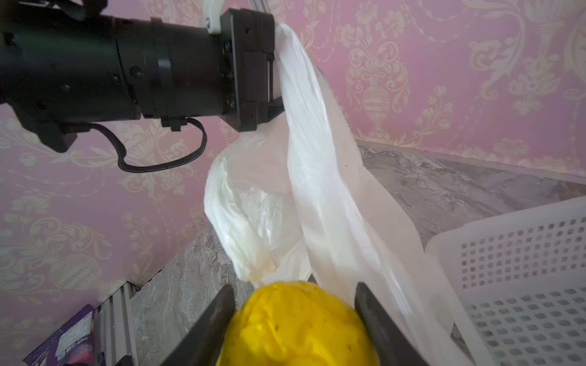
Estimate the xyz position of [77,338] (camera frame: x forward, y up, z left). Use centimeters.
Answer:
(44.7, -32.5, 47.1)

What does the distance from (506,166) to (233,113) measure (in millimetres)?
540

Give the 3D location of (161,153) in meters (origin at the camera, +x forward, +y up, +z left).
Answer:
(0.548, 0.061, 0.355)

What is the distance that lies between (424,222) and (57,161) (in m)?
0.750

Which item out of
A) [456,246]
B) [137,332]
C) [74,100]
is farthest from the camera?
[137,332]

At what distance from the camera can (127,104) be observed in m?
0.127

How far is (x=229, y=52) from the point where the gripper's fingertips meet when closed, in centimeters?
13.3

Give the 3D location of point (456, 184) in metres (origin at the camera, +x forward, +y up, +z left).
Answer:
(0.422, -0.013, -0.332)

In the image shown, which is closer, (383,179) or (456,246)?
(456,246)

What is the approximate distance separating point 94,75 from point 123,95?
0.014 m

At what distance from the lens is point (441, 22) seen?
1.215 feet

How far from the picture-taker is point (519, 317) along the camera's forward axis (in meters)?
0.260

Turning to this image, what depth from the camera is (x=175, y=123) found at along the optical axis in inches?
5.86

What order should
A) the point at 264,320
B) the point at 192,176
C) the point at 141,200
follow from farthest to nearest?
the point at 192,176 > the point at 141,200 > the point at 264,320

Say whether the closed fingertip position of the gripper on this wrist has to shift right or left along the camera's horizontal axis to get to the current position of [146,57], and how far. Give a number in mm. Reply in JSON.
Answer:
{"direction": "left", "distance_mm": 85}

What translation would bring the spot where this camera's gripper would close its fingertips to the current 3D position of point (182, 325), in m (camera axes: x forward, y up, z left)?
(0.320, -0.228, 0.225)

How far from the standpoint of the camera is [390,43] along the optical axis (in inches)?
17.59

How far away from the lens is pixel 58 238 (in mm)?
458

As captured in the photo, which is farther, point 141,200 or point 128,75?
point 141,200

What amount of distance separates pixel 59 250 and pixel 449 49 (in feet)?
2.976

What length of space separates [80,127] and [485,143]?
2.047 feet

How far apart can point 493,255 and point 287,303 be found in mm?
325

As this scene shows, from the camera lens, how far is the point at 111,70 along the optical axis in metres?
0.115

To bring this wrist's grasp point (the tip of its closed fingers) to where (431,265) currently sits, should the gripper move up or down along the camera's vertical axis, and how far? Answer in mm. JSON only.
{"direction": "down", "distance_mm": 48}

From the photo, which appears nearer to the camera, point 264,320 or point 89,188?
point 264,320

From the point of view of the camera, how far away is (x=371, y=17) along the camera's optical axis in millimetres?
442

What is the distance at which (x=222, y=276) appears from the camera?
18.38 inches
